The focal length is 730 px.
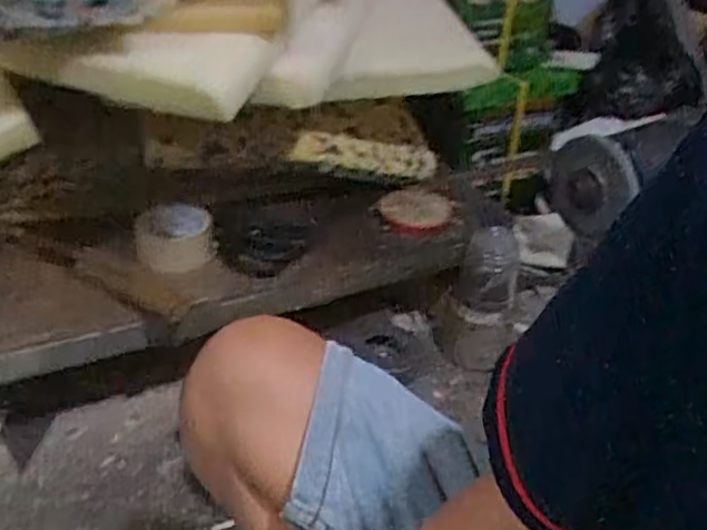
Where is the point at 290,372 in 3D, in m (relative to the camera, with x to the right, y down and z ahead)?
(-0.043, 0.073, 0.498)

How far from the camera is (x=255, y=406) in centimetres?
47.5

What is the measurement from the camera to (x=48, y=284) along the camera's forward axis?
884 millimetres

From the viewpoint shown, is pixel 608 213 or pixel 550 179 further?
pixel 550 179

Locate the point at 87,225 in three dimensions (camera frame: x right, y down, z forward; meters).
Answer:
(-0.371, -0.055, 1.018)

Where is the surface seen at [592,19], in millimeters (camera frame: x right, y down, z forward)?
(550, -564, 1681)

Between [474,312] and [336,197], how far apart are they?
25.5cm

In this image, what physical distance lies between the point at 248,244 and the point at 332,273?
0.119 meters

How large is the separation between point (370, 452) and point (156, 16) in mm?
489

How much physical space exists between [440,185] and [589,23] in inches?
28.94

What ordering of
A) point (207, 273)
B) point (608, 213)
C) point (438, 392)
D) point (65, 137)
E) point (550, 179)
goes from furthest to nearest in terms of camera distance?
point (550, 179), point (608, 213), point (438, 392), point (207, 273), point (65, 137)

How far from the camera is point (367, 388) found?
493mm

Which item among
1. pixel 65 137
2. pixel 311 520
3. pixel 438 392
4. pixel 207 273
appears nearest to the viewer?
pixel 311 520

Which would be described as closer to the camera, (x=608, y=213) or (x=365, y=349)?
(x=365, y=349)

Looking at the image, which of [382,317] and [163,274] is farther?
[382,317]

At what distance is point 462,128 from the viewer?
1249 mm

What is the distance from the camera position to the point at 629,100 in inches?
61.09

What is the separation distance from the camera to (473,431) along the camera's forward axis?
49.7 centimetres

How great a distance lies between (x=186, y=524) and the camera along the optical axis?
813mm

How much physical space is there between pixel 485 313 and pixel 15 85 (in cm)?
66.4

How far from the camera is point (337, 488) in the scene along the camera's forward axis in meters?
0.449

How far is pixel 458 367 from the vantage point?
1.067 meters

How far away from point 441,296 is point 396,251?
0.128 m
